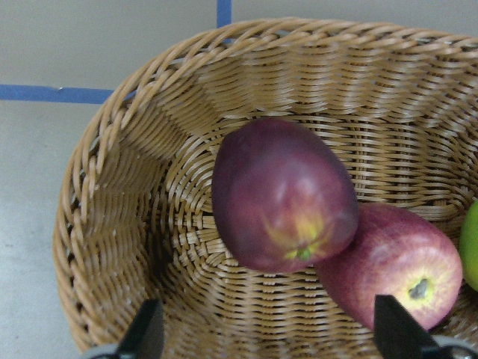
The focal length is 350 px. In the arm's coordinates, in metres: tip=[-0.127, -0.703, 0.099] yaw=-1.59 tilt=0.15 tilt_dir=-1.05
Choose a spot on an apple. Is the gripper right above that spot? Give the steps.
Apple: at (399, 256)
Where the gripper would land: (242, 256)
Gap right in the picture: about 0.074 m
Gap up in the picture: about 0.015 m
Picture right, in the arm's axes = (cos(yaw), sin(yaw)) = (cos(-1.59), sin(-1.59)) = (-0.019, -1.000)
Picture up, in the arm's axes = (-sin(yaw), cos(yaw)) = (1.000, -0.019)
Move = gap right * picture right + gap up * picture up = 0.074 * (-0.019, -1.000) + 0.015 * (1.000, -0.019) = (0.014, -0.074) m
Target = tip + move = (-0.127, -0.703) + (0.014, -0.074) = (-0.113, -0.777) m
Distance to move = sqrt(0.014^2 + (-0.074)^2) = 0.075 m
Lined up (within 0.02 m)? 0.075 >= 0.02, so no
